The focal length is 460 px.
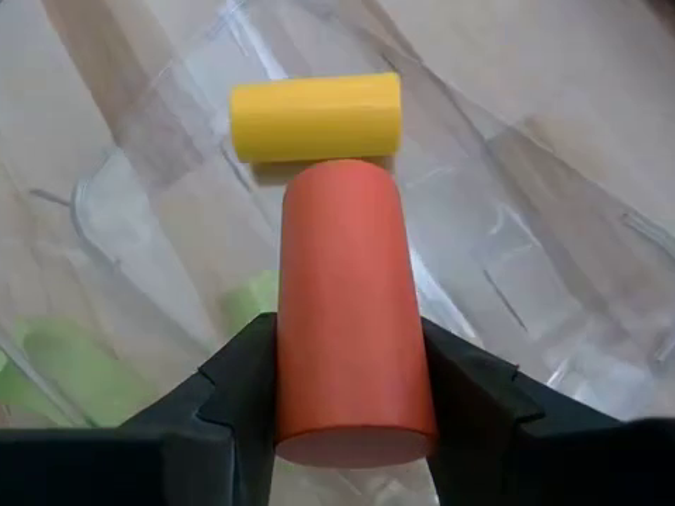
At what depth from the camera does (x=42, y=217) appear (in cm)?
19.2

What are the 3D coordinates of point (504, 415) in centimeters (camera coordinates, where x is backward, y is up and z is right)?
(-6.4, -2.2, 2.3)

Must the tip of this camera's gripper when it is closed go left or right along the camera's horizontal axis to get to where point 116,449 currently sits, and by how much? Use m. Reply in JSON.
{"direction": "left", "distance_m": 0.019}

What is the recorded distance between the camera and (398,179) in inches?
7.47

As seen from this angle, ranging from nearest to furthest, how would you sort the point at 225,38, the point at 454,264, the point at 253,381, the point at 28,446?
the point at 28,446, the point at 253,381, the point at 454,264, the point at 225,38

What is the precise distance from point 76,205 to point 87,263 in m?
0.027

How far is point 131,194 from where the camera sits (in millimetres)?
193

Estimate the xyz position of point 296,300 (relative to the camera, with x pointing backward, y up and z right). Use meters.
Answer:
(-0.090, -0.009, -0.008)

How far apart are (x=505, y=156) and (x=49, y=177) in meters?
0.198

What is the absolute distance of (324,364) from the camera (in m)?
0.079

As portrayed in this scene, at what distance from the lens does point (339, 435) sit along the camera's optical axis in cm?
7.6

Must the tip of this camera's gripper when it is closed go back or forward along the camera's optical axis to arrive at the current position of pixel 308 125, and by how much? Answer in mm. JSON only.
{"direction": "forward", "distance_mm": 52}

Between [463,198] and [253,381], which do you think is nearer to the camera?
[253,381]

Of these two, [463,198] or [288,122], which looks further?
[463,198]

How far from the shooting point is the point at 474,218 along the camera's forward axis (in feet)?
0.610

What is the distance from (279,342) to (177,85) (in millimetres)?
158

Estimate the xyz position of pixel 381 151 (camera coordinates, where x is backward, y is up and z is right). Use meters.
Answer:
(-0.169, 0.037, 0.016)

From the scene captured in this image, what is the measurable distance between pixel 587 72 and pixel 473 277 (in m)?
0.099

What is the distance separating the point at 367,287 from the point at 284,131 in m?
0.093

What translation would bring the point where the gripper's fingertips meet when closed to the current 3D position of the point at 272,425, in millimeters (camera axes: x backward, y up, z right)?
(22, -14, -14)

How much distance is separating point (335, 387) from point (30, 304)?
172mm

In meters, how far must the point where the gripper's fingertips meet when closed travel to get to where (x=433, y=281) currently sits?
0.081

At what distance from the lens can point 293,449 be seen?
0.081 meters

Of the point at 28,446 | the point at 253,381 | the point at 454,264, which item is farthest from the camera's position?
the point at 454,264

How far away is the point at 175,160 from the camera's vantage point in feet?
0.639

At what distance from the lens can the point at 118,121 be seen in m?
0.199

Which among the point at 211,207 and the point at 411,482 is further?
the point at 211,207
